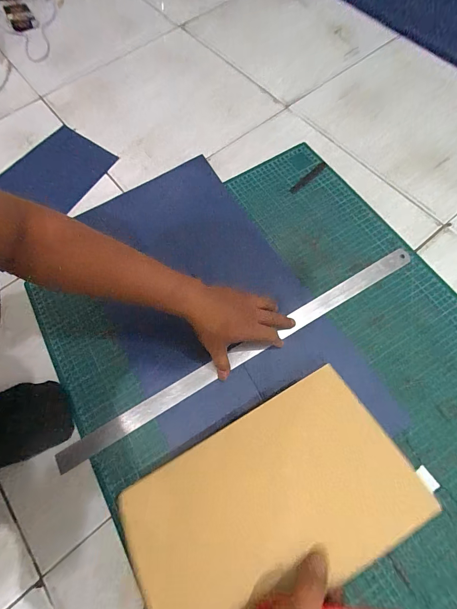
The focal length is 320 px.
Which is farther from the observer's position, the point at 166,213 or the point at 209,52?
the point at 209,52

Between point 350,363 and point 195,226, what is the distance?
33.7cm

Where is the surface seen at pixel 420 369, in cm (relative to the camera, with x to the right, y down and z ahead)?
(27.7, 9.3, 48.0)

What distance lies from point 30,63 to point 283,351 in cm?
91.9

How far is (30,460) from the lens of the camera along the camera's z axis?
42.6 cm

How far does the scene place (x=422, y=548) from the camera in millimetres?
405

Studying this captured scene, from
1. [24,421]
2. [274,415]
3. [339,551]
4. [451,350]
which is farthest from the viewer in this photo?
[451,350]

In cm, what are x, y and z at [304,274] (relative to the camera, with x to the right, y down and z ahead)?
(12.3, -5.2, 53.1)

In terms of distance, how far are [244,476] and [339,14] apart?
100.6 centimetres

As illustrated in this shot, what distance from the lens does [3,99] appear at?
692 millimetres

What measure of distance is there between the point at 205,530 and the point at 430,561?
271 millimetres

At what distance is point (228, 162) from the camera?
629mm

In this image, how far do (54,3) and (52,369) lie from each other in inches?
37.43

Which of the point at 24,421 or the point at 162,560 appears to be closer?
the point at 162,560

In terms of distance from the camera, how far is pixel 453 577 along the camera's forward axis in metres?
0.40

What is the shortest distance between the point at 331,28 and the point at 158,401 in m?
0.93

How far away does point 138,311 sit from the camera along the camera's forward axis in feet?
1.58

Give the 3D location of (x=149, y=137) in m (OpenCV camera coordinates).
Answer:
(-0.167, -0.350, 0.633)

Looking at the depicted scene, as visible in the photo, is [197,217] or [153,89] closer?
[197,217]

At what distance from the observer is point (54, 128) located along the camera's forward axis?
652mm

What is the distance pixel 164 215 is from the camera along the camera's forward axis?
0.55 m

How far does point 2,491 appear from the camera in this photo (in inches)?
16.38

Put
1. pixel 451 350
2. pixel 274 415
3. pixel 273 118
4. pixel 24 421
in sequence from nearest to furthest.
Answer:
pixel 274 415
pixel 24 421
pixel 451 350
pixel 273 118
